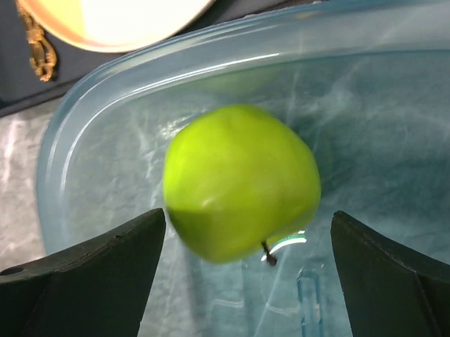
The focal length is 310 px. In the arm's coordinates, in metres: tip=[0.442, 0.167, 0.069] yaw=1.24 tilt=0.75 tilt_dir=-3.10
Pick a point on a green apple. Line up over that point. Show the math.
Green apple: pixel (241, 181)
Spot straight below the gripper: (245, 217)
Error right in the image: about 0.005 m
Error up in the image: about 0.022 m
Image right, in the arm's axes = (cos(yaw), sin(yaw)) = (cos(1.24), sin(1.24)) = (0.325, 0.946)
Image up, in the arm's axes = (-sin(yaw), cos(yaw)) = (-0.946, 0.325)
Move = error right * image right + error up * image up = 0.005 * (0.325, 0.946) + 0.022 * (-0.946, 0.325) = (-0.019, 0.012) m
New position = tip + move = (0.442, 0.167) + (-0.019, 0.012) = (0.423, 0.179) m
Length of the move = sqrt((-0.019)^2 + 0.012^2) = 0.022 m
Lined up before moving (within 0.02 m)? 0.022 >= 0.02, so no
